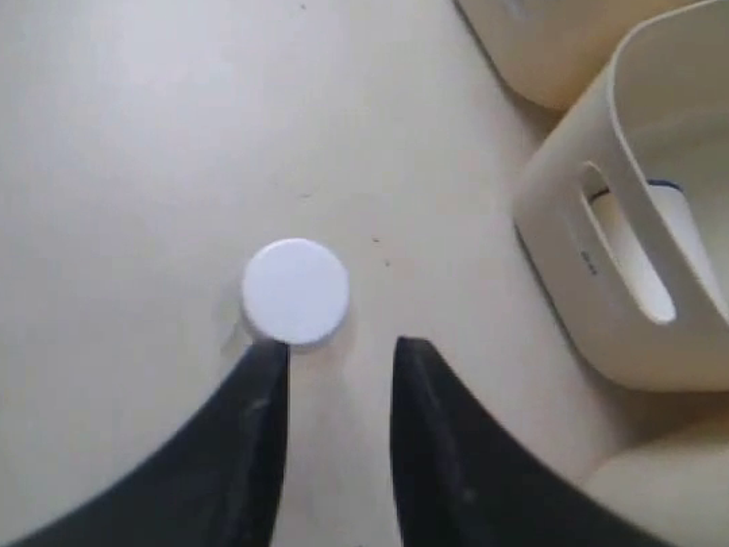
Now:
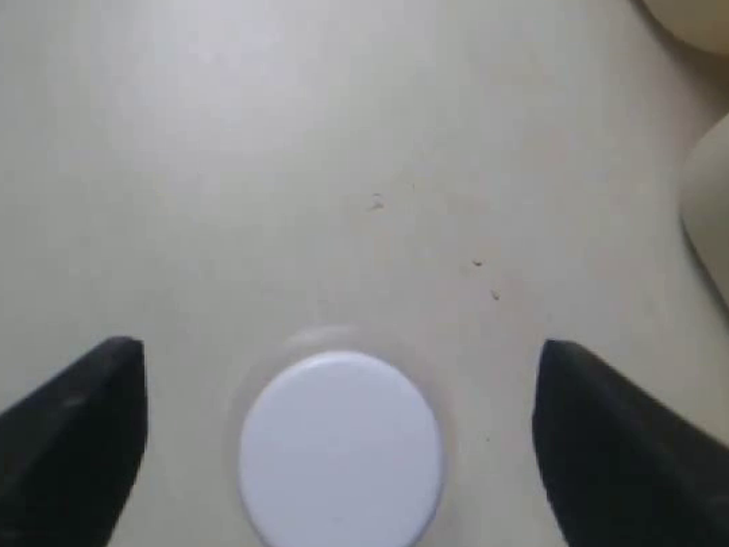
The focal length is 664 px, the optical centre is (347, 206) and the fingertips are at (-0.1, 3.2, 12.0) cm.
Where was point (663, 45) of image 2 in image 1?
[506, 96]
